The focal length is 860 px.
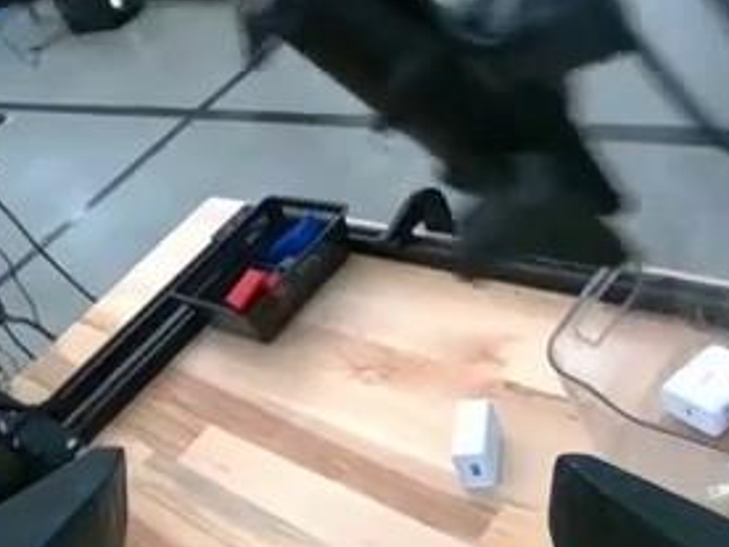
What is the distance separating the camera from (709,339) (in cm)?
62.1

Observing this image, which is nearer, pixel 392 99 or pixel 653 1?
pixel 392 99

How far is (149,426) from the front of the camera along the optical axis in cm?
75.0

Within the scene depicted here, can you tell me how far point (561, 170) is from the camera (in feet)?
1.347

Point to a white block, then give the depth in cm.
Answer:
[714, 389], 54.9 cm

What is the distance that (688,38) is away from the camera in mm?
2709

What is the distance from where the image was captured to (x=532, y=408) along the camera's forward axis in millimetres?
623

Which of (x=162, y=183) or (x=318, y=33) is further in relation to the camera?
(x=162, y=183)

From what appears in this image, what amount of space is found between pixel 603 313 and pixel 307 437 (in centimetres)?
24.4

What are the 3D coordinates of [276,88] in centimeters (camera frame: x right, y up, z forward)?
(-37.3, 75.4, 358.6)

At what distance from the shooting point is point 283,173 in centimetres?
295.0

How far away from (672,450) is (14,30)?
6.376m

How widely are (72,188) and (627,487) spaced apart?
366.9 centimetres

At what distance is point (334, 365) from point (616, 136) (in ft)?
6.304

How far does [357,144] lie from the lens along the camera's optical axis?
2.922 m

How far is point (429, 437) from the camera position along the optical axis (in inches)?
24.95

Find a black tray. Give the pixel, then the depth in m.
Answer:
(276, 260), 0.823 m

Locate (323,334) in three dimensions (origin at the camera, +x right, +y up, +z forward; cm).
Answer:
(-3.8, -5.5, 76.9)

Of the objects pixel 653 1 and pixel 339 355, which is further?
pixel 653 1
